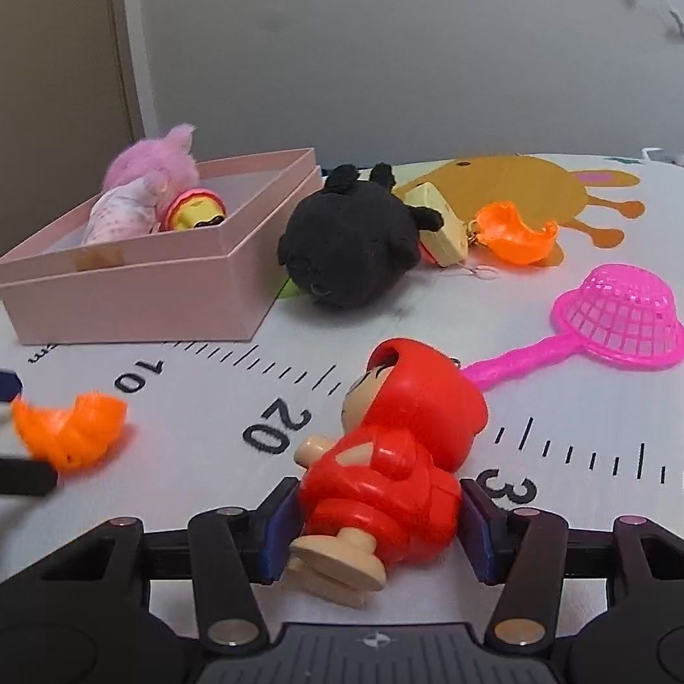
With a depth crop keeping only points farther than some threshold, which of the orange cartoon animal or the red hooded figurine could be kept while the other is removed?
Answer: the orange cartoon animal
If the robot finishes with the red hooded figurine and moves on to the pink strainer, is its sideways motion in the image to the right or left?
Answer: right
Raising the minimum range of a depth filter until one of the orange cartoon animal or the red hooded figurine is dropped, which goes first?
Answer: the red hooded figurine
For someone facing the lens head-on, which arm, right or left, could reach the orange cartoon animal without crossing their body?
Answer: left
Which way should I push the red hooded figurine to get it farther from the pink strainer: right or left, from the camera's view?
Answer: left
